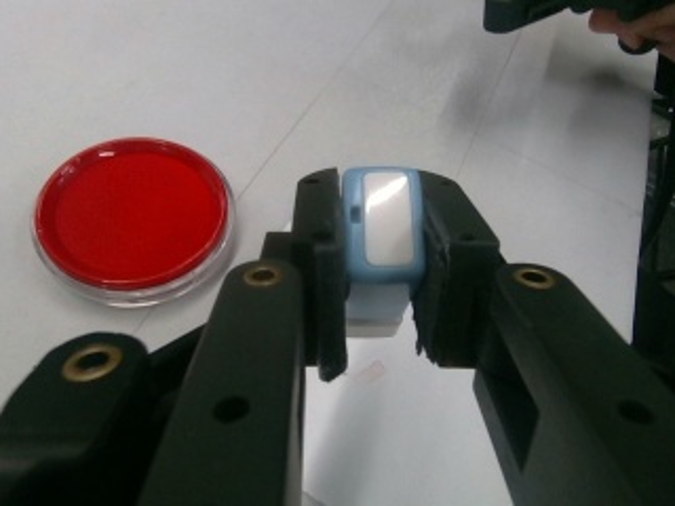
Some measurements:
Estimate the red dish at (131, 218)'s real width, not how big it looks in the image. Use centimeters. 7.3 centimeters
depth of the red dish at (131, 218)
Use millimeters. 189 millimeters
